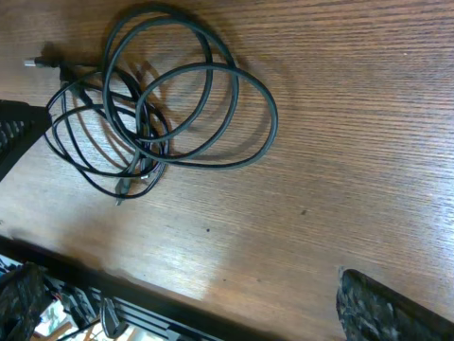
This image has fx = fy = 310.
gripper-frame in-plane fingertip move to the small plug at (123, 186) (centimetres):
left: 7; down: 6
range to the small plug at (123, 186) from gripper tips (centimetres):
20
